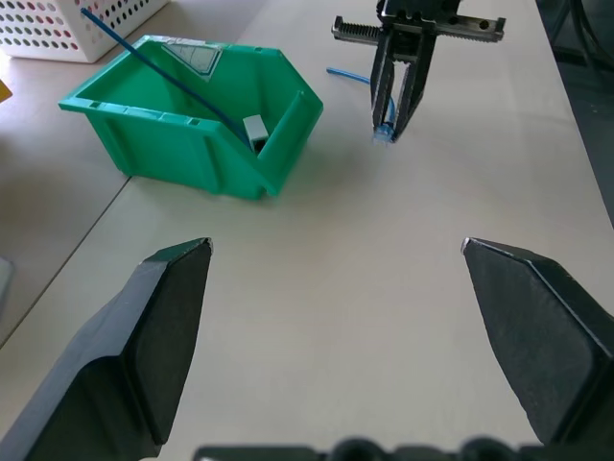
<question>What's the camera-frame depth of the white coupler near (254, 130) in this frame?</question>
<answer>34 centimetres</answer>
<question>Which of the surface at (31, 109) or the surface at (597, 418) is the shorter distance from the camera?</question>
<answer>the surface at (597, 418)</answer>
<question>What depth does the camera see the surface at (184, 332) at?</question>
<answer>8 centimetres</answer>
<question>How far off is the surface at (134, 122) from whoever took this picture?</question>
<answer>28 centimetres</answer>
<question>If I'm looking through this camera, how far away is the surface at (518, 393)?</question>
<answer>8 centimetres</answer>
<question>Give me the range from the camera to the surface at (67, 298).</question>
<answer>26 centimetres</answer>
